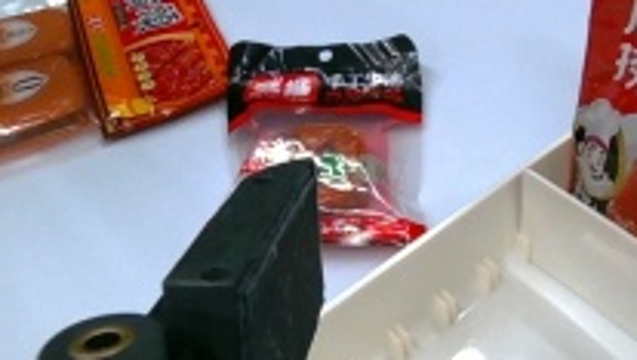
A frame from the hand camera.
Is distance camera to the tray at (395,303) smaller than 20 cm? No
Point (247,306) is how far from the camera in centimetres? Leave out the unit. 7.1
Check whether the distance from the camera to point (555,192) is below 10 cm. No
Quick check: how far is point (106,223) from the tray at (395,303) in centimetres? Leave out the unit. 17.7
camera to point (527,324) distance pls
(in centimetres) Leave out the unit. 27.6
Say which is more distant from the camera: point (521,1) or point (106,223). point (521,1)
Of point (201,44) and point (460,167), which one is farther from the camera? point (201,44)
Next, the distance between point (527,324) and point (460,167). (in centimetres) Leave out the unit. 10.5
